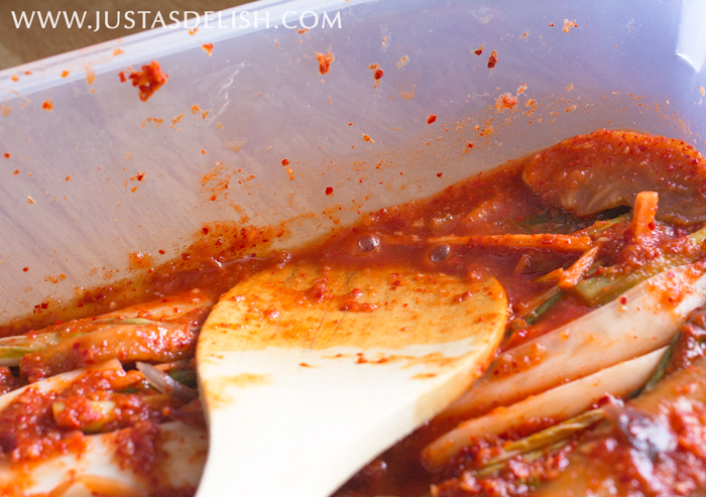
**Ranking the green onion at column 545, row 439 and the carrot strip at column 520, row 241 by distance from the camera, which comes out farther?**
The carrot strip is further.

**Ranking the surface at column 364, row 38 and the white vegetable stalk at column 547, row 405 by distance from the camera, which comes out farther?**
The surface at column 364, row 38 is further.

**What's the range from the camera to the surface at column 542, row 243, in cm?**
Estimated at 17.2 cm.

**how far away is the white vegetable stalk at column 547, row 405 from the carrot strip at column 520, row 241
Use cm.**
Roughly 4.8 cm.

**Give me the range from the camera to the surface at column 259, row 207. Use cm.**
Maybe 19.2 cm.

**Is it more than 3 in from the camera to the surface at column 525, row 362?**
yes

